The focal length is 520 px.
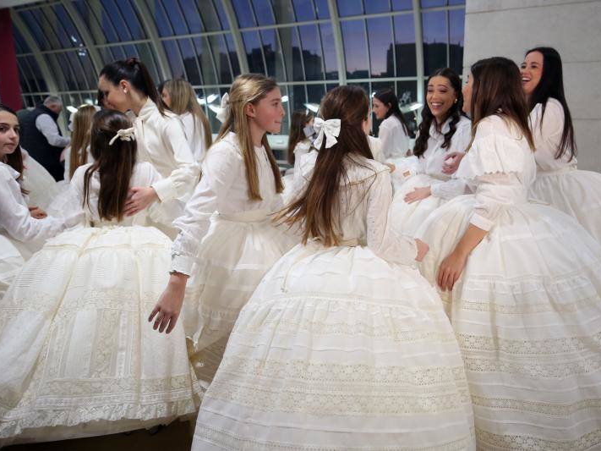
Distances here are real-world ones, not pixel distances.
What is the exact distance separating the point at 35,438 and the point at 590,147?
531 centimetres

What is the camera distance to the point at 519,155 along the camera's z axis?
229 centimetres

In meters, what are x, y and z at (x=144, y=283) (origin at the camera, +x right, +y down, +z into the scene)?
(-0.75, 0.28, 2.51)

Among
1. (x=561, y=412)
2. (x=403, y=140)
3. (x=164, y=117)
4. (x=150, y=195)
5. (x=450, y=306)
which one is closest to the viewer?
(x=561, y=412)

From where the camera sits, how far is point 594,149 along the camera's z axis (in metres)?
5.20

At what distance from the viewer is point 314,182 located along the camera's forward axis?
7.15ft

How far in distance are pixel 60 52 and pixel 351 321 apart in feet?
69.9

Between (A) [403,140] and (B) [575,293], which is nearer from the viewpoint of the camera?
(B) [575,293]

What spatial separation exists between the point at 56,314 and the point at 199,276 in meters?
0.67

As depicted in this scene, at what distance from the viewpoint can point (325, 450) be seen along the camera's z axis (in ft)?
5.46

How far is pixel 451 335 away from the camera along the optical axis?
1993 mm

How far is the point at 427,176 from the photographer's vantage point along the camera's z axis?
3.46 m

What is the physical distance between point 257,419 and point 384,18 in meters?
13.9

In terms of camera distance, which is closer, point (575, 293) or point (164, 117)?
point (575, 293)

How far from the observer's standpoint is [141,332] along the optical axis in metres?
2.39

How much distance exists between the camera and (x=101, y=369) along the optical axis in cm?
227

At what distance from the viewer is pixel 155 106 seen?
3497 millimetres

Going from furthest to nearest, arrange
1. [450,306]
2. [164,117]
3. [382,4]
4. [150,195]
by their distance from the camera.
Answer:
1. [382,4]
2. [164,117]
3. [150,195]
4. [450,306]

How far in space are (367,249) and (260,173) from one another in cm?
68

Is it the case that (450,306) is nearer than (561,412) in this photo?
No

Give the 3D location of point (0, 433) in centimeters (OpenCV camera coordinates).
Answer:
(-124, 86, 215)

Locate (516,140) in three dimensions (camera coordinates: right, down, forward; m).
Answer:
(0.97, -0.38, 2.32)

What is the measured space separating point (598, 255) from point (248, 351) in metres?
1.65
